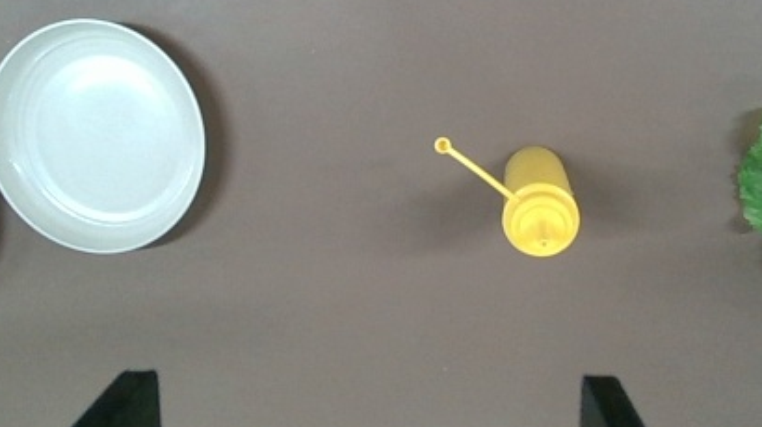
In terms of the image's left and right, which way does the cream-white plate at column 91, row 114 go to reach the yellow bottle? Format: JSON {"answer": "right"}
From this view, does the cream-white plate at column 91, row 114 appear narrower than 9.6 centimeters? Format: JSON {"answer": false}
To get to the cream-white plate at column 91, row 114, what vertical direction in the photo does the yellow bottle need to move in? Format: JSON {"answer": "up"}
